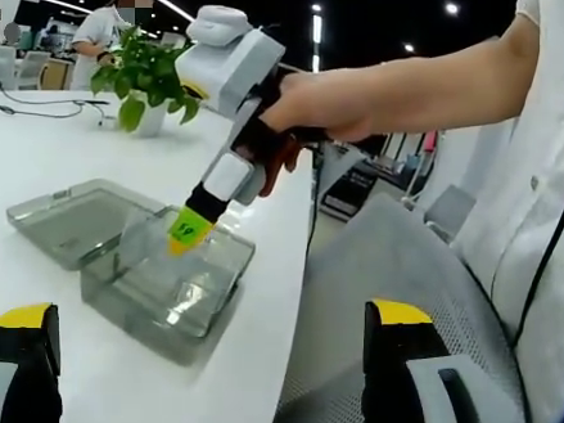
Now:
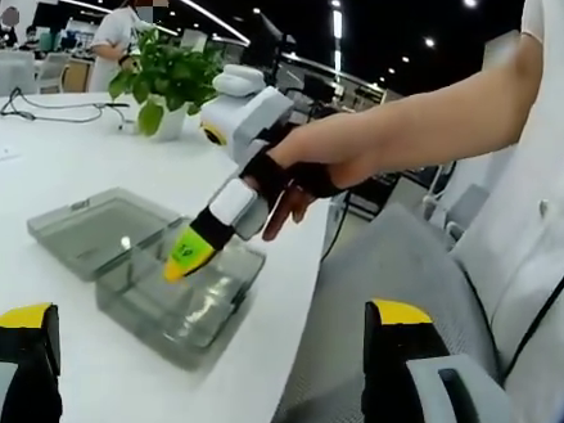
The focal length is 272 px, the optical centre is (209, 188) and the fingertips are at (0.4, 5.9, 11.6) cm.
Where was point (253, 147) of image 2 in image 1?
[244, 111]
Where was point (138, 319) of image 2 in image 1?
[126, 310]
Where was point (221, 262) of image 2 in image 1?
[208, 254]
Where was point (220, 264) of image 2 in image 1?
[207, 255]
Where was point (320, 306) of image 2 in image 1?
[309, 300]
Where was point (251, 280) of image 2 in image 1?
[241, 271]
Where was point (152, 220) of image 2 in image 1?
[136, 210]
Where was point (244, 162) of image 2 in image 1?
[235, 132]
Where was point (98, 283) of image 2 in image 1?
[83, 272]
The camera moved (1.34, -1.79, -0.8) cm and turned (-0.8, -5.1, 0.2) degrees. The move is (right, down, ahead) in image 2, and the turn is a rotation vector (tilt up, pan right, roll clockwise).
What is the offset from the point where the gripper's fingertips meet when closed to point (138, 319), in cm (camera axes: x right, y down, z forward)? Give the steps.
In image 1: (126, 310)
Lens distortion: too large to triangulate
Depth: about 19.6 cm
Right of the camera: about -5.8 cm
Down from the camera: about 10.6 cm
From the fingertips = (right, down, depth) - fingertips = (-5.8, 10.6, 19.6) - (0.4, 5.9, 11.6) = (-6.2, 4.7, 8.0) cm
Between the fingers? no
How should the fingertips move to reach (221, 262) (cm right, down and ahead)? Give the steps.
In image 1: (208, 254)
Lens distortion: too large to triangulate
Depth: about 33.6 cm
Right of the camera: about 1.5 cm
Down from the camera: about 9.5 cm
From the fingertips = (right, down, depth) - fingertips = (1.5, 9.5, 33.6) - (0.4, 5.9, 11.6) = (1.1, 3.6, 22.0) cm
Between the fingers? no
